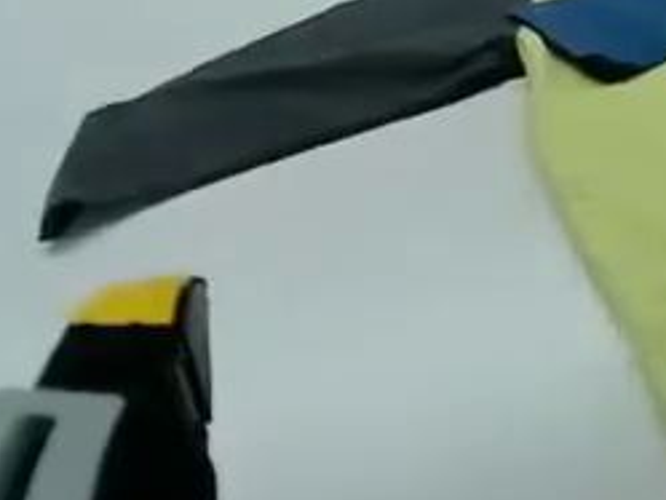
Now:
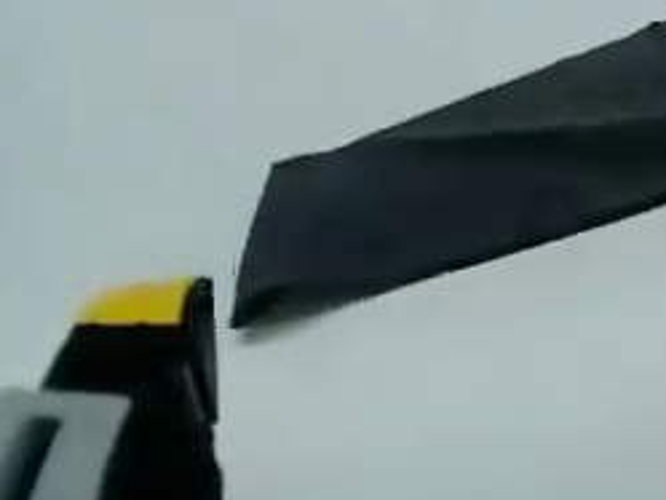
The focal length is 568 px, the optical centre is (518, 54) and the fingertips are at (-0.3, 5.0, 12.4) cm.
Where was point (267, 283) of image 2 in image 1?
[63, 200]
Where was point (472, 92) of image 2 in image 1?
[255, 39]
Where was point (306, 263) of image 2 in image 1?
[99, 185]
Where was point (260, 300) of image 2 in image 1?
[62, 215]
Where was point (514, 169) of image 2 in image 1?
[272, 98]
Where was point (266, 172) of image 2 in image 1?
[83, 121]
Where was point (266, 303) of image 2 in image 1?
[68, 218]
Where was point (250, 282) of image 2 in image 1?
[52, 201]
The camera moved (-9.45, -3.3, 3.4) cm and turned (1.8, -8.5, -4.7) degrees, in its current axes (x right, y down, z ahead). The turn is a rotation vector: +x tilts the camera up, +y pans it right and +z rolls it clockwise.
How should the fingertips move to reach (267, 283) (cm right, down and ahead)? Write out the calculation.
In image 1: (63, 200)
Lens distortion: large, but it has little effect on this depth
Corrected for the turn = (63, 200) rotated by (-1.8, 8.5, 4.7) degrees = (175, 173)
Disparity in y = 173 - 283 = -110 px
Pixels from centre = 173 - 54 = 119 px
Depth = (focal length * move down - pixels from centre * move ahead) / disparity = (568 * (-3.3) - 119 * 3.4) / (-110) = (-1874.4 - 404.6) / (-110) = -2279 / (-110) = 20.7 cm
Right of the camera: about -10.5 cm
Down from the camera: about 9.6 cm
Offset = (right, down, depth) - fingertips = (-10.5, 9.6, 20.7) - (-0.3, 5.0, 12.4) = (-10.2, 4.6, 8.3) cm
Is that point where the fingertips would close? no
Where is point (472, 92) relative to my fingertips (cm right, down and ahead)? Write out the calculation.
In image 1: (255, 39)
Lens distortion: too large to triangulate
Estimated depth: about 34.4 cm
Right of the camera = (x - centre x) * depth / focal length = (472 - 518) * 34.4 / 568 = -2.8 cm
Down from the camera = (y - centre y) * depth / focal length = (92 - 54) * 34.4 / 568 = 2.3 cm
Offset = (right, down, depth) - fingertips = (-2.8, 2.3, 34.4) - (-0.3, 5.0, 12.4) = (-2.5, -2.7, 22.0) cm
Is that point where the fingertips would close? no
